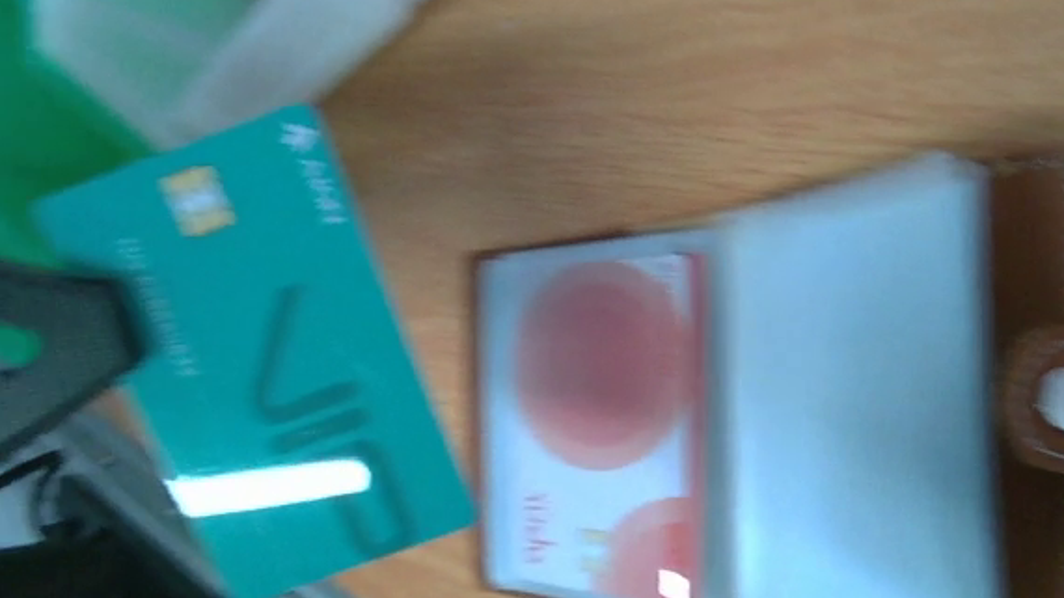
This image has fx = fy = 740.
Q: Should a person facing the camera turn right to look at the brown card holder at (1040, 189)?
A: no
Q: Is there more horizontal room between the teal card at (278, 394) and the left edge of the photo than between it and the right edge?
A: no
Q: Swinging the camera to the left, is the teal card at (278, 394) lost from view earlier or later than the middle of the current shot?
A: later
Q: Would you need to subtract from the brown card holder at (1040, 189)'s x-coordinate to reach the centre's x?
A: yes
